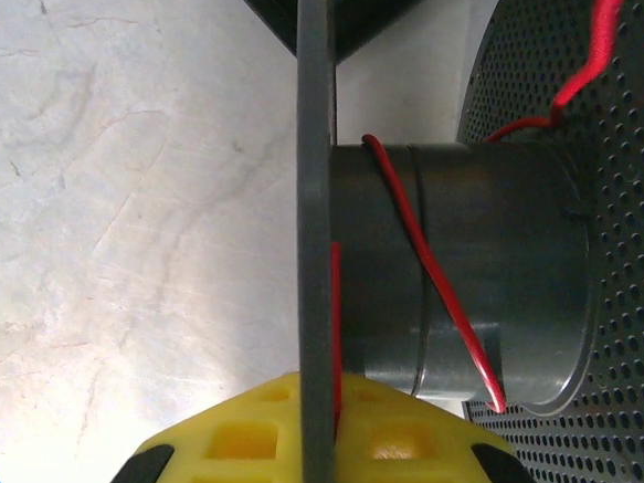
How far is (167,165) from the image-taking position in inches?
10.93

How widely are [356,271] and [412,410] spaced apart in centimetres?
4.3

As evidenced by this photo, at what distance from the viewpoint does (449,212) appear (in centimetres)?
11.3

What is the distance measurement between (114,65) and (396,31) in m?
0.176

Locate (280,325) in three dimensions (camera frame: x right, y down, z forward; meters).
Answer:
(-0.028, 0.055, 0.287)

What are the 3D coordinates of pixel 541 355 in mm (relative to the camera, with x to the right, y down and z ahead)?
(55, 29, 109)

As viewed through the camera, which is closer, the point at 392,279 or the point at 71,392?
the point at 392,279

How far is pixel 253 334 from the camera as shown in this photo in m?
0.294

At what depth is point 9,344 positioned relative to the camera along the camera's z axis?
0.364 m

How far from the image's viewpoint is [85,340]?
339 mm

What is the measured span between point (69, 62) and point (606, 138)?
307 mm

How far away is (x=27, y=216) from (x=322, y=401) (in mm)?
351

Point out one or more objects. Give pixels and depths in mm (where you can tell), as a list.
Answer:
- grey hub (502, 266): 109 mm
- red cable (441, 289)
- perforated flange (611, 301): 97 mm

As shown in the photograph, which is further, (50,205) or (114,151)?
(50,205)

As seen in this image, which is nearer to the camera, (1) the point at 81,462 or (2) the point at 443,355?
(2) the point at 443,355

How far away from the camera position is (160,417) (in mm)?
338

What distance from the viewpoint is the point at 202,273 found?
29.2 centimetres

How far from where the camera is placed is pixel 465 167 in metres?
0.120
